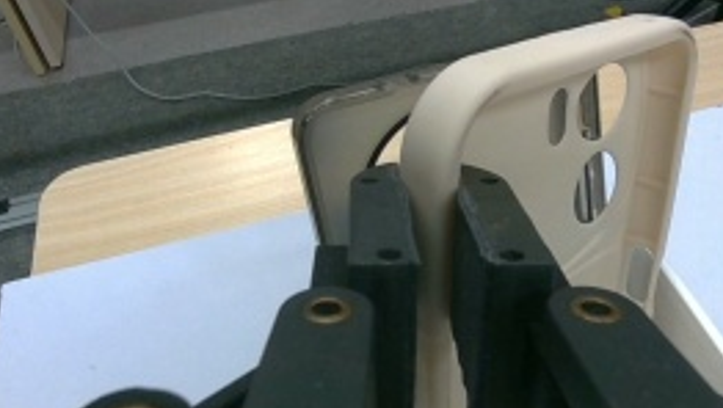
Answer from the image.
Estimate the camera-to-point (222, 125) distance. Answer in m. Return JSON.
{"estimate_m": 1.38}
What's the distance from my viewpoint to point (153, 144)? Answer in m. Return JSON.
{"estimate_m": 1.36}
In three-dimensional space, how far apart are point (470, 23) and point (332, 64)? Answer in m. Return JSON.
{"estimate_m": 0.40}
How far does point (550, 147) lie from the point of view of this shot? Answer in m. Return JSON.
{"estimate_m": 0.14}
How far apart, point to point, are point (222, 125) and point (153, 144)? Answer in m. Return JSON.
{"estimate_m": 0.16}
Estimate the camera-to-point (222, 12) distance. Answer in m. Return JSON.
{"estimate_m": 1.70}
